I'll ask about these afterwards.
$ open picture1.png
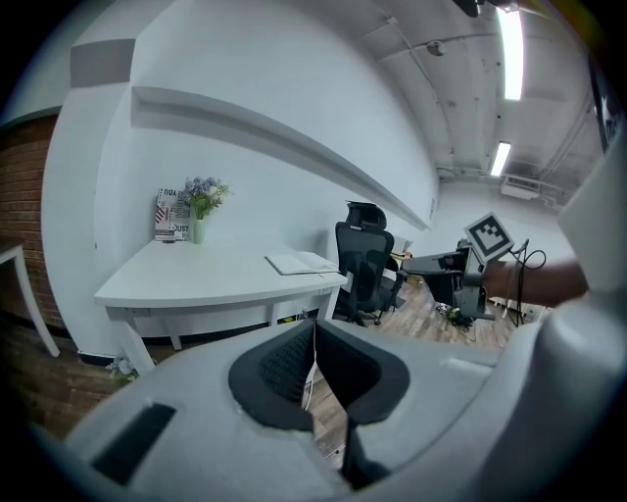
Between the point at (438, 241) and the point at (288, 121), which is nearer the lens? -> The point at (288, 121)
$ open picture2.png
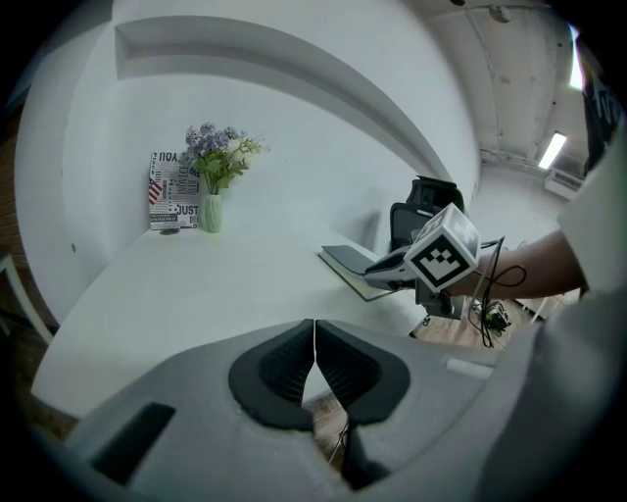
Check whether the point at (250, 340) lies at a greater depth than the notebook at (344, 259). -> No
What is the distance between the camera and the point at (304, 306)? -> 23.9 centimeters
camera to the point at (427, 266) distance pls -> 15.5 centimeters
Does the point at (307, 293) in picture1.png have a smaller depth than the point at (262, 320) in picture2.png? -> No
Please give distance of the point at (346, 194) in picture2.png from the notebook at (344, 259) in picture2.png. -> 47.6 centimeters
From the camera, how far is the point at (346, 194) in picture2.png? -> 77.0 centimeters
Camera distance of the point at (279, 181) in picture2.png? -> 57.4 centimeters
